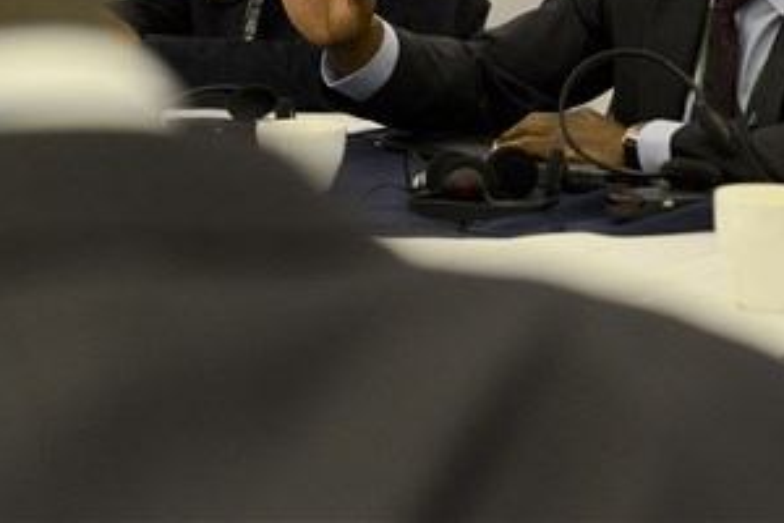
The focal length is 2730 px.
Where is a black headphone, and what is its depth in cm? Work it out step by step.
Location: (699, 113)
Endpoints: (563, 82), (782, 179)
Size in the image = sqrt((782 - 563)^2 + (179 - 82)^2) = 240 px
Physical size ≈ 22.2 cm
Distance = focal length * physical size / size in the image = 2730 * 22.2 / 240 = 252.5 cm
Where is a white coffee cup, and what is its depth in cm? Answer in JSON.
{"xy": [780, 241], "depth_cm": 208.7}
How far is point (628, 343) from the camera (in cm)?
130.0
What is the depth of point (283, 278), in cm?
127.4
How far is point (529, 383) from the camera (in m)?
1.28
